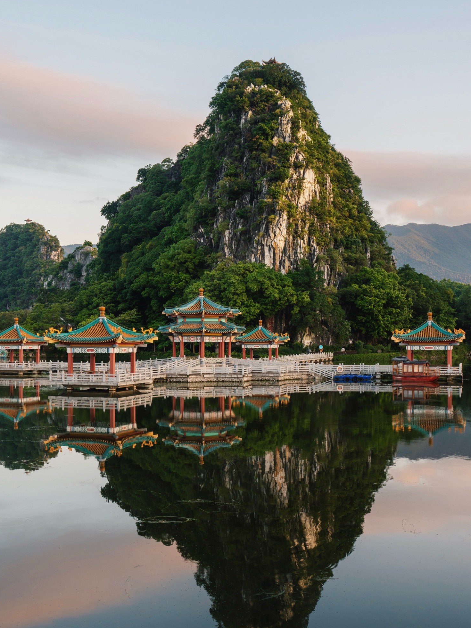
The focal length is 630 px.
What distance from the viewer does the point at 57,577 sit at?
33.2 ft

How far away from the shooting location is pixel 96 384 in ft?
122

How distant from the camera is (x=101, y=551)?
11360mm

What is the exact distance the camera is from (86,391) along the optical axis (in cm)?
3894

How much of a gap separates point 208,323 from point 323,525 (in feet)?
115

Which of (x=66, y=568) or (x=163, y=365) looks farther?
(x=163, y=365)

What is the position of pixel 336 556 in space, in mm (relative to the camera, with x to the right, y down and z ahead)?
(1770, 4261, 11146)

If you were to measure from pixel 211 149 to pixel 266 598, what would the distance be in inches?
2837

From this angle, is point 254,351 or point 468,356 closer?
point 254,351

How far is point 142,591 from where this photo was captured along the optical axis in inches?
379

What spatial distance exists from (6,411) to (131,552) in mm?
20780

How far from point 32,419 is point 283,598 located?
67.2 feet

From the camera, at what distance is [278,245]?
223 feet

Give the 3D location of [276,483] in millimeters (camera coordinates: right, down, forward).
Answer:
(1040, 4260, 15892)

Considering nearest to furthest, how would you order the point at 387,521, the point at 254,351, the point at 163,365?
the point at 387,521 → the point at 163,365 → the point at 254,351

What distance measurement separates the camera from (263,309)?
196ft

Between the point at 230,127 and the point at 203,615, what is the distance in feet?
235

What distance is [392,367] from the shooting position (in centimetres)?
4604

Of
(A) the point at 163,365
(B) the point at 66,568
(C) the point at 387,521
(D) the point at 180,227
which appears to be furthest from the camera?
(D) the point at 180,227

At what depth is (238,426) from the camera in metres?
25.3

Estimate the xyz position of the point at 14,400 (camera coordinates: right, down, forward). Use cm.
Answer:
(-1200, 473, 3404)

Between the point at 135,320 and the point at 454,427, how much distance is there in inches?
1765

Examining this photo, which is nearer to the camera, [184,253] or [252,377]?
[252,377]
